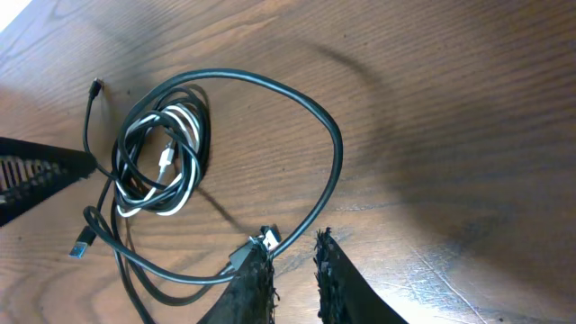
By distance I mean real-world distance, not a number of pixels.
The direct distance between the spot at pixel (369, 57) and the spot at pixel (142, 121) works out to 9 in.
Between the spot at pixel (369, 57) and the spot at pixel (549, 265), the one that lies farther from the camera is the spot at pixel (369, 57).
Out of the spot at pixel (129, 82) and the spot at pixel (142, 121), the one further from the camera is the spot at pixel (129, 82).
The distance from the camera to the spot at pixel (517, 71) is 6 in.
The range from the camera to the spot at pixel (179, 258) is 10 in.
By my estimate, the spot at pixel (244, 244) is 9 in from the camera.
